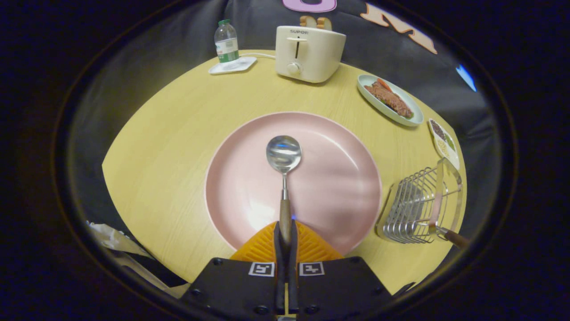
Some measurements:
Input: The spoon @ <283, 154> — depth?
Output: about 18 centimetres
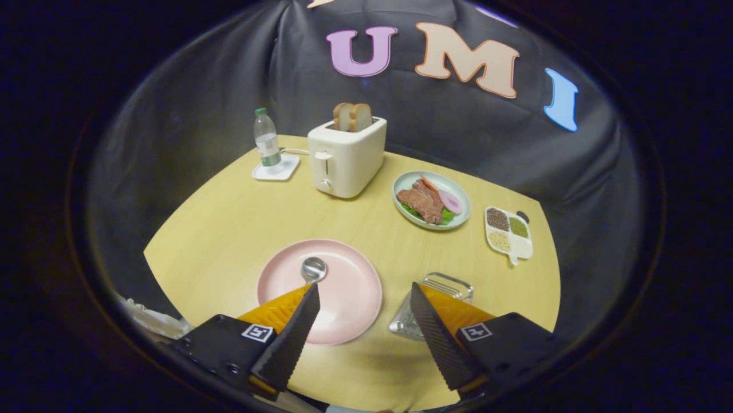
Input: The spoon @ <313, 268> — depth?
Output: about 30 centimetres
